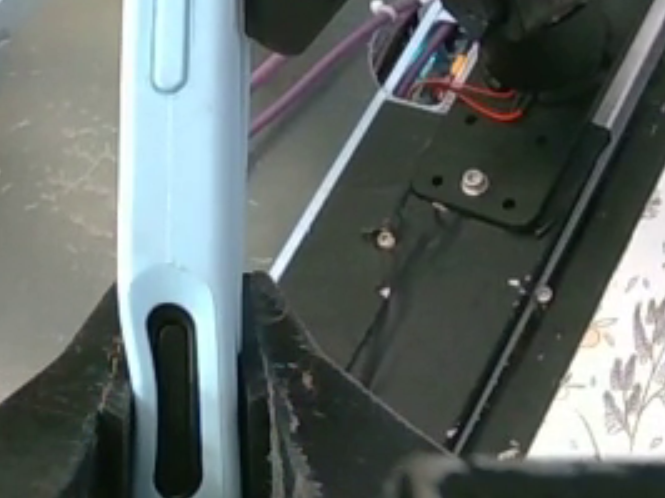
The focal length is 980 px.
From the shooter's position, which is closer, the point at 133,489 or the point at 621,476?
the point at 621,476

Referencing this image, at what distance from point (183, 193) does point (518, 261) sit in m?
0.414

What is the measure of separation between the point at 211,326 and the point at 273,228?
1.483 ft

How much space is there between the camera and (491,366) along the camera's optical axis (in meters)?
0.482

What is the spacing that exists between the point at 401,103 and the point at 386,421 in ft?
1.580

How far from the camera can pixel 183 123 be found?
0.331 ft

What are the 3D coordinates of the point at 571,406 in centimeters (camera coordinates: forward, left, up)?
(46.2, -10.5, -7.0)

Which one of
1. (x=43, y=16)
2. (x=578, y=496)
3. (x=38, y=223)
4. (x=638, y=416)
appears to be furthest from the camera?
(x=43, y=16)

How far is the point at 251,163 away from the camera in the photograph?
577mm

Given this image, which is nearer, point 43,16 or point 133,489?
point 133,489

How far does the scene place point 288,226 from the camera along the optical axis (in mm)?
548

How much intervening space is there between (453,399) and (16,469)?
41.4 centimetres

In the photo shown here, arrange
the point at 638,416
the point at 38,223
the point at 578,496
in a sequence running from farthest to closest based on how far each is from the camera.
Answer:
the point at 38,223, the point at 638,416, the point at 578,496

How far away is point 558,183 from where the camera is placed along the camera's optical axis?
0.509 metres

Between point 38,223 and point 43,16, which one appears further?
point 43,16

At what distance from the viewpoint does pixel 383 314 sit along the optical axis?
50.5cm

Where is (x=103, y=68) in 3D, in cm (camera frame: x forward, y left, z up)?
(65.0, 15.6, 12.3)

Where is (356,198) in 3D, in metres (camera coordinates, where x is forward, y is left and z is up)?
(0.541, -0.012, 0.028)

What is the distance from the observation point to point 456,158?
0.527 meters

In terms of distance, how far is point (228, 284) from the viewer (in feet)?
0.331

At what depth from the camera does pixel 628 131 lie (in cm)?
51.8

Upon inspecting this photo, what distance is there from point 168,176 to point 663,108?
18.16 inches
